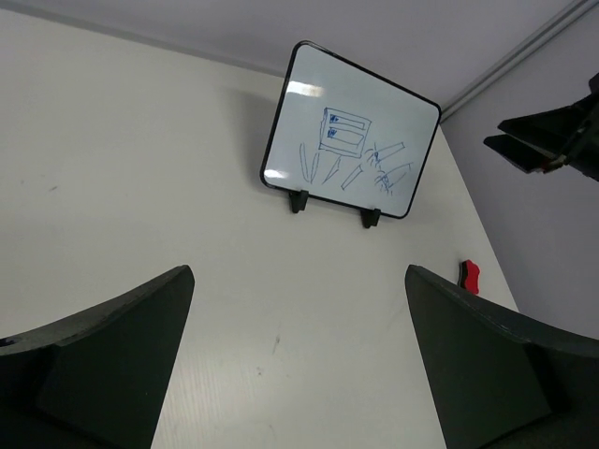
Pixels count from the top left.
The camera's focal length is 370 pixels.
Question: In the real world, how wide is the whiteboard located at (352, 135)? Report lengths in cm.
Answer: 20.2

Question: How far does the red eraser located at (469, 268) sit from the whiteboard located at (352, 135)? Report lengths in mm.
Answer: 380

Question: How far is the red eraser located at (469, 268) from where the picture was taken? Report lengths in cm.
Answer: 73.4

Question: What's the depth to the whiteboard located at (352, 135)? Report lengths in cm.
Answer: 57.0

